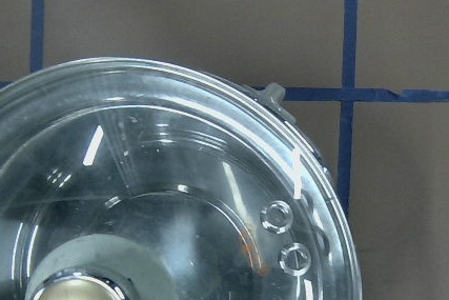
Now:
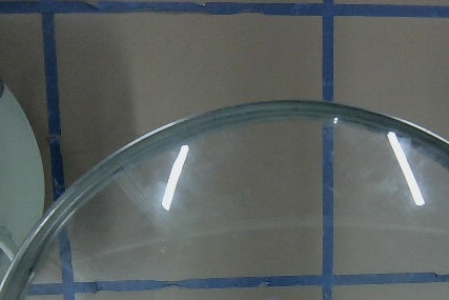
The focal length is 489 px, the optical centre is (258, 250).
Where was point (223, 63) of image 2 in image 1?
out of view
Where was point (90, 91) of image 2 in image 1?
[385, 186]
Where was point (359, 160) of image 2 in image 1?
out of view
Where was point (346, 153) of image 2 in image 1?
out of view
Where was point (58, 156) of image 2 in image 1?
hidden
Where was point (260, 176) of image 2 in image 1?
out of view
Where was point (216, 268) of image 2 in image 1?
out of view
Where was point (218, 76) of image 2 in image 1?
out of view
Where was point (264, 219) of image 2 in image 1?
out of view
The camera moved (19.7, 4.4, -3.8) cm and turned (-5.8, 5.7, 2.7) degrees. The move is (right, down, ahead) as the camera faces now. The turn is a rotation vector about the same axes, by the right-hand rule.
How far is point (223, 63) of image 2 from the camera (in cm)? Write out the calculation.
Same point in image 1: out of view, so can't triangulate
Depth by eye ~ 41.8 cm
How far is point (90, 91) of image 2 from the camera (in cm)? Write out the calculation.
Same point in image 1: (385, 186)
Lens distortion: small
Without the rotation = (385, 186) rotated by (5.8, -5.7, -2.7) degrees = (332, 132)
Parallax in x = 332 - 90 = 242 px
Pixels from centre = 332 - 258 = 74 px
Depth = (focal length * move right - pixels from centre * move ahead) / parallax = (489 * 19.7 - 74 * (-3.8)) / 242 = (9633.3 - (-281.2)) / 242 = 9914.5 / 242 = 41.0 cm
